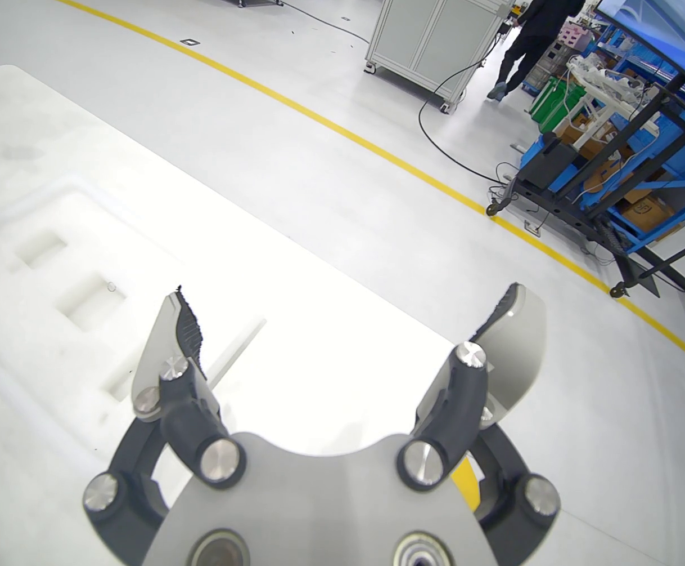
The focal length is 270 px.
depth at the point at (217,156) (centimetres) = 132
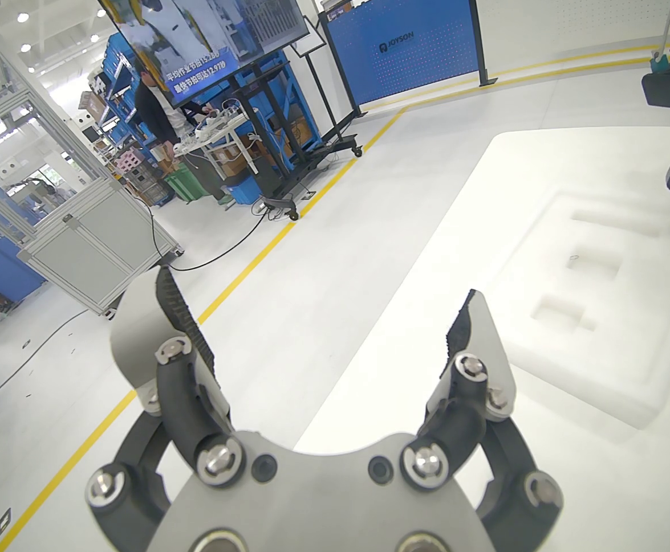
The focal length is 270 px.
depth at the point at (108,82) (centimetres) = 330
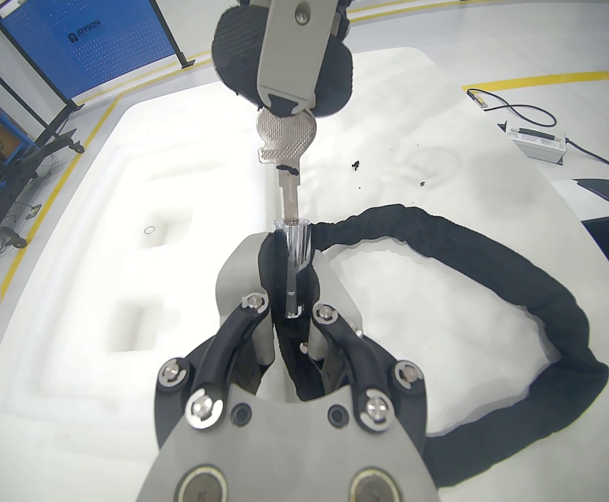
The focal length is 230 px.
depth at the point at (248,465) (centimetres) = 5
